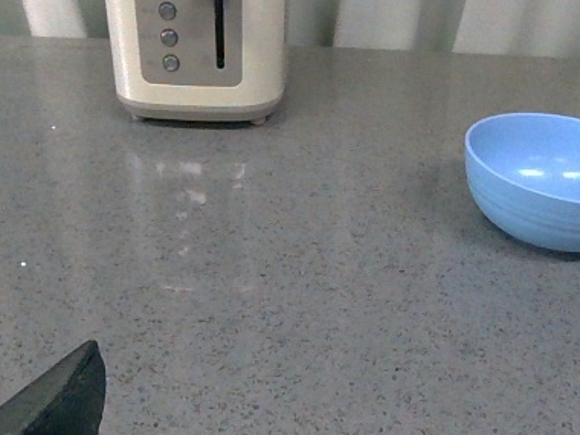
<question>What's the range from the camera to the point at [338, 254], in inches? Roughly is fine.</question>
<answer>15 inches</answer>
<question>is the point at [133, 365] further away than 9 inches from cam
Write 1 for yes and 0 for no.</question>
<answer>1</answer>
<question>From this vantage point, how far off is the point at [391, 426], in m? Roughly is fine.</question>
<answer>0.27 meters</answer>
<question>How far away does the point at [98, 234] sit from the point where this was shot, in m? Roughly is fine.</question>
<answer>0.40 meters</answer>
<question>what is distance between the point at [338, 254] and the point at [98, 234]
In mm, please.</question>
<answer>157 millimeters</answer>
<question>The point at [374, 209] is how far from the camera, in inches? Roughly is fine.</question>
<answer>17 inches</answer>
